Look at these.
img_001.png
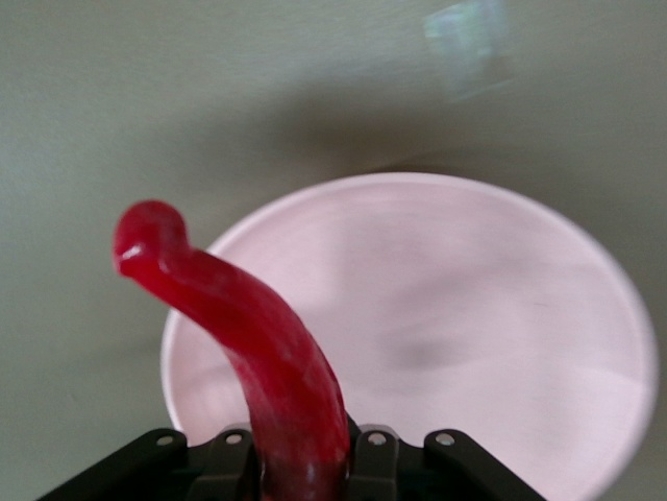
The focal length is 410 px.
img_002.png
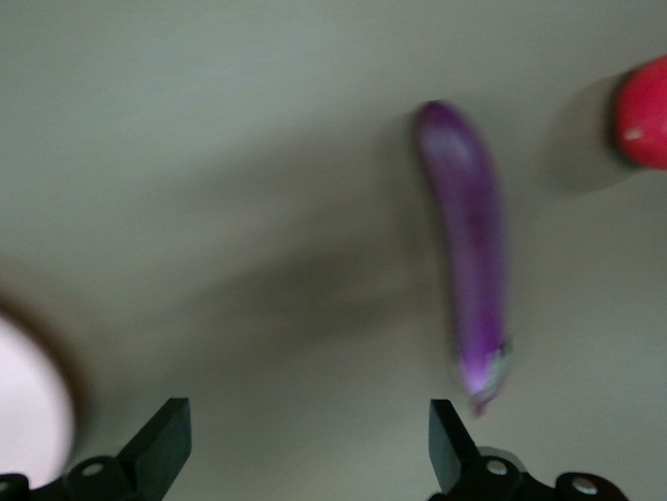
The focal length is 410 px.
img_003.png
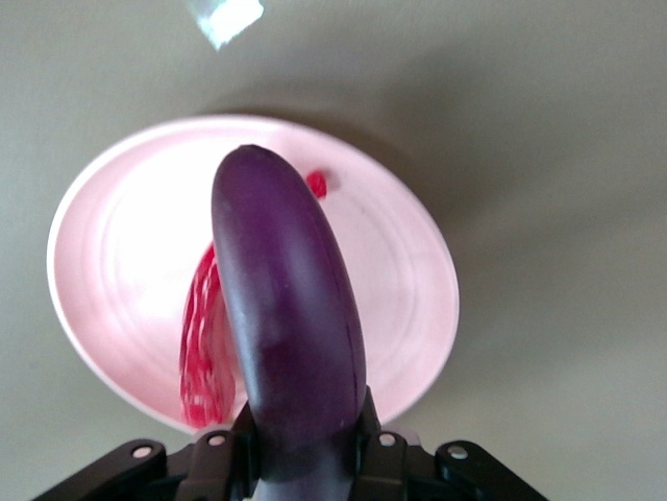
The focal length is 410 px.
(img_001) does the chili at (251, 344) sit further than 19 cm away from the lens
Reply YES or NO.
NO
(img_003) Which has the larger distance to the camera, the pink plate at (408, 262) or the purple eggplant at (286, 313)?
pink plate
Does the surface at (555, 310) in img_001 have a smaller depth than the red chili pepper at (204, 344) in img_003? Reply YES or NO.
YES
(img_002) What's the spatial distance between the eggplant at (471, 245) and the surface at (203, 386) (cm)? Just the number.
22.4
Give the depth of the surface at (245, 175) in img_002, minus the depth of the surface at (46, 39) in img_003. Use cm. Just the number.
9.9
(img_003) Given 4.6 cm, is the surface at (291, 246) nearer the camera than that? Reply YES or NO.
NO
